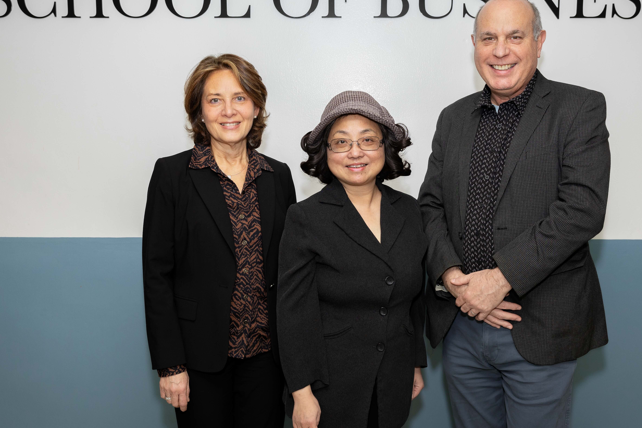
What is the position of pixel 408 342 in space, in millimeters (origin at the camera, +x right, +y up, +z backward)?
(290, -423, -1723)

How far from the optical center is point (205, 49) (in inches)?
101

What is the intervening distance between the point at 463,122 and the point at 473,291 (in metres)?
0.62

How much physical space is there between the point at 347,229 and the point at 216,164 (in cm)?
56

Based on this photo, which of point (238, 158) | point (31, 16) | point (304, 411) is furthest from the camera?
point (31, 16)

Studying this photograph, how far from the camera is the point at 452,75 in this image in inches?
101

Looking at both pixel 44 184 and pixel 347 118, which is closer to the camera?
pixel 347 118

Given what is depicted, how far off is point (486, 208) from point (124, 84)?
1.85 metres

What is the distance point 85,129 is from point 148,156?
333mm

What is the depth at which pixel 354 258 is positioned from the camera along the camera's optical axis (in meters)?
1.63

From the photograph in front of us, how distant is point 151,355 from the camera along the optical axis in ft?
5.97

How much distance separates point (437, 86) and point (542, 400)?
1.52 meters

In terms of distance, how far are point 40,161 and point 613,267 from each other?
294 centimetres

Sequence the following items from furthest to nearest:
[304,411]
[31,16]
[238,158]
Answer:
[31,16] → [238,158] → [304,411]

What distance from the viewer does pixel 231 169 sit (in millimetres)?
1943

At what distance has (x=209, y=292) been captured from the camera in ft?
5.98

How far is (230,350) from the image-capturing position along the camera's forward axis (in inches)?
72.4

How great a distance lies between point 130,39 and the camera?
256 centimetres

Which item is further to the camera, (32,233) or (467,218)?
(32,233)

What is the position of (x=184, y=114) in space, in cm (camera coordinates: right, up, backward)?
(-68, 50, -260)

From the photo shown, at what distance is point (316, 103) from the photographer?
2620 millimetres

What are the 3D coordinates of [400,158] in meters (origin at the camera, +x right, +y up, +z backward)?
(0.27, 0.19, -1.78)
